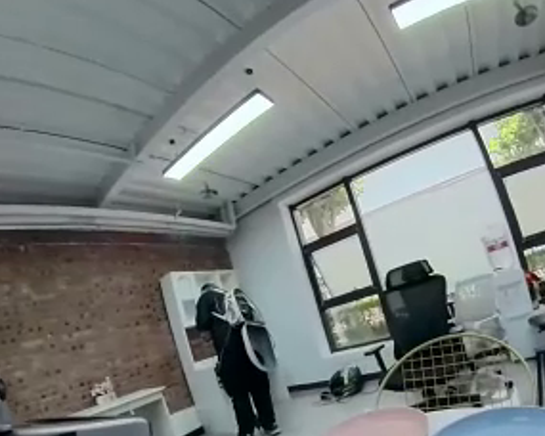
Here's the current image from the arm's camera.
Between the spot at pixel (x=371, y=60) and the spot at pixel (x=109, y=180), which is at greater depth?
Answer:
The spot at pixel (x=109, y=180)
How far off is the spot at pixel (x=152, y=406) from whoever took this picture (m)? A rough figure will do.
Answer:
2.3 m
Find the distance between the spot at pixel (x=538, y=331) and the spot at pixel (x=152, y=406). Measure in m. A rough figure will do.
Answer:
3.5 m
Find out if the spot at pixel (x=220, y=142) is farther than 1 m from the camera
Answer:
Yes
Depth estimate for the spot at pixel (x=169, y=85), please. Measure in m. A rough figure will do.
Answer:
2.3 m
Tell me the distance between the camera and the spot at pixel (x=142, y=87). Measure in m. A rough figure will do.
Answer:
2.2 m
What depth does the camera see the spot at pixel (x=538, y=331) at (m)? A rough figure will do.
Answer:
1.6 m
